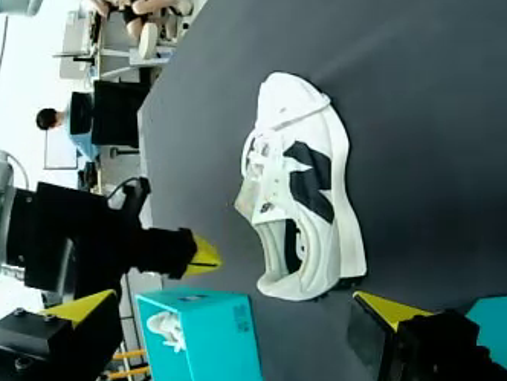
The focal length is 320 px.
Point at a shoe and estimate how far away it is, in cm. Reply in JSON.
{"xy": [300, 192], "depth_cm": 34.1}
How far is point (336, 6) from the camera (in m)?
0.366
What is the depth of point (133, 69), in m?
3.427
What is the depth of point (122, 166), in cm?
309.0
